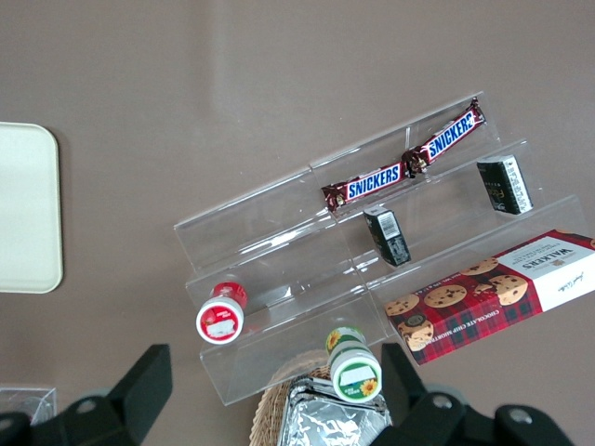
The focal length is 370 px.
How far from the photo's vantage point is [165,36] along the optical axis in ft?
1.797

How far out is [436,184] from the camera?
1.963 ft

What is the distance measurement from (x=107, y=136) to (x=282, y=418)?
0.510m

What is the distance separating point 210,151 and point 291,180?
13.2 cm

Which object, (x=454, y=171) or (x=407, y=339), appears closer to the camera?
(x=407, y=339)

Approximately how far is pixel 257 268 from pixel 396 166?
26.6cm

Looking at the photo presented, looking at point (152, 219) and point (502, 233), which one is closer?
point (502, 233)

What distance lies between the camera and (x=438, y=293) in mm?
430

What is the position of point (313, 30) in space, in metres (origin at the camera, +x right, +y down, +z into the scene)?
(0.016, -0.285, 0.555)

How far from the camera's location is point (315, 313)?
1.534 feet

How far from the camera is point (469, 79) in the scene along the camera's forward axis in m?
0.579

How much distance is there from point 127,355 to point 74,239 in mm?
204

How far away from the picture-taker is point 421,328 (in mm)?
384

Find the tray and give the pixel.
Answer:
(29,209)

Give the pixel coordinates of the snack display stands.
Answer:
(372, 242)

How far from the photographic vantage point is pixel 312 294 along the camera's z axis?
23.53 inches

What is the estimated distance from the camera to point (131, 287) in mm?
588

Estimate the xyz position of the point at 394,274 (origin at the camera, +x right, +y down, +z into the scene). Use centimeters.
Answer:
(12.1, 7.2, 48.7)
